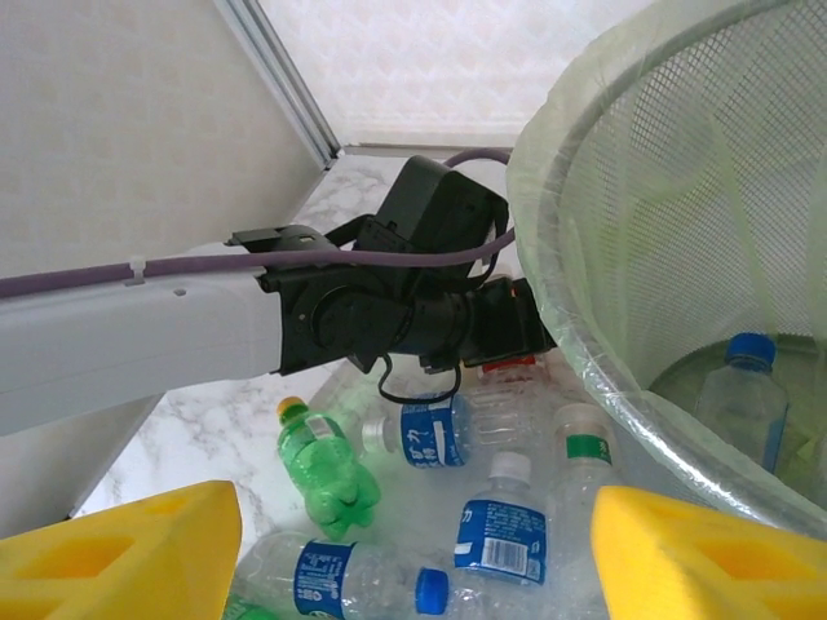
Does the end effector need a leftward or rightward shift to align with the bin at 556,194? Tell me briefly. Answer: I'd say right.
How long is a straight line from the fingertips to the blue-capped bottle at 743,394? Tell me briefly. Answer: Roughly 14.0 inches.
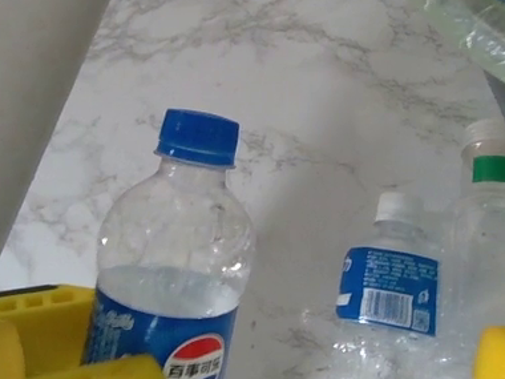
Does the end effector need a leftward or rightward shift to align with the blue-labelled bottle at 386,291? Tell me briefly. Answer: I'd say right.
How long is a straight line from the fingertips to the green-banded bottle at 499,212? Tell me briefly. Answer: Roughly 12.4 inches.
